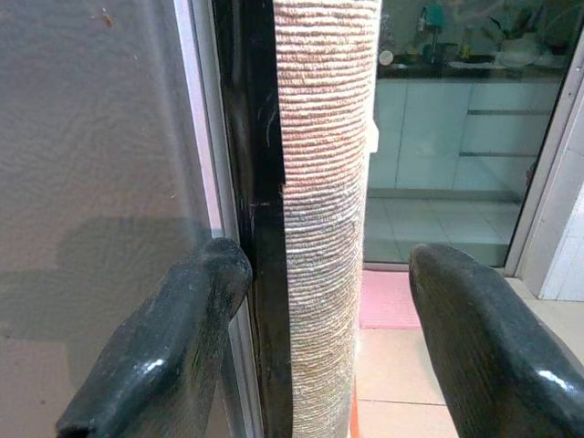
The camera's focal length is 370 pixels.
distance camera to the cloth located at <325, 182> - 94mm
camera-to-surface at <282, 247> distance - 97mm
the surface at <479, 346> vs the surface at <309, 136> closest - the surface at <479, 346>
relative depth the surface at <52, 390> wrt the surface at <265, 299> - 36mm
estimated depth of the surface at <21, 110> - 90mm
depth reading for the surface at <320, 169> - 91mm
